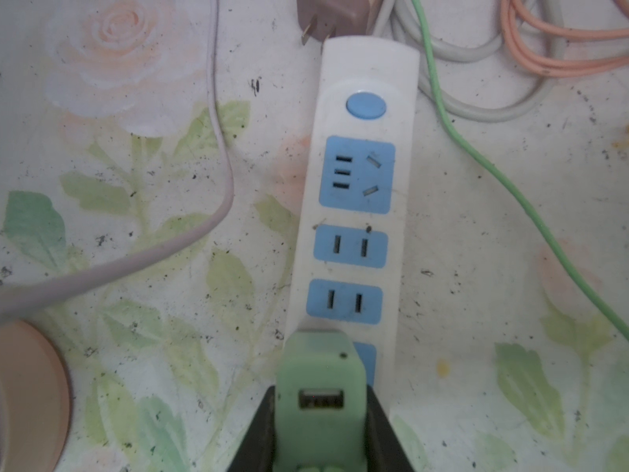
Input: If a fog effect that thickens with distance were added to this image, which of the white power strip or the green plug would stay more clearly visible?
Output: the green plug
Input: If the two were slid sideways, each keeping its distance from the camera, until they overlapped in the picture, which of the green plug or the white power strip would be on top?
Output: the green plug
